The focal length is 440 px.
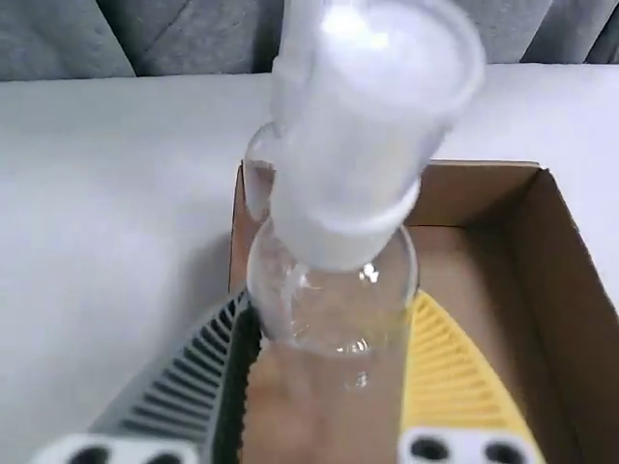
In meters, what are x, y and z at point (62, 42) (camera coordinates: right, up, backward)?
(-0.169, 0.130, -0.298)

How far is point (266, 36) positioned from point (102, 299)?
21.5 cm

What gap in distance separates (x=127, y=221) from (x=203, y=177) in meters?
0.057

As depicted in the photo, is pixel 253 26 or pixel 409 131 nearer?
pixel 409 131

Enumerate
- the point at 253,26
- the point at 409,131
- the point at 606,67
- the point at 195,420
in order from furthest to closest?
the point at 606,67 → the point at 253,26 → the point at 195,420 → the point at 409,131

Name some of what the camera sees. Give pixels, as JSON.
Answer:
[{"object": "clear bottle", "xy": [334, 310]}]

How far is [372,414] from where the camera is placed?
0.203 metres

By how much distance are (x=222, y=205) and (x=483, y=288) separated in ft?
0.544

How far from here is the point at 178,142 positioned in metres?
0.314

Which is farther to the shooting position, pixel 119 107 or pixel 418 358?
pixel 119 107

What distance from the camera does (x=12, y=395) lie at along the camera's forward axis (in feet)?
0.647

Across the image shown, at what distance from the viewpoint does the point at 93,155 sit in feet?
0.980

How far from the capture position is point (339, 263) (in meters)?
0.092

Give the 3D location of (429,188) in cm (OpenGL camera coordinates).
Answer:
(6.8, 2.5, -24.9)

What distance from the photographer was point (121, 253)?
0.824 ft

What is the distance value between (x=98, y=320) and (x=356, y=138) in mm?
208

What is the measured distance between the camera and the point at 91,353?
21.3 centimetres

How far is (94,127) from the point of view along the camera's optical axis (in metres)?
0.316
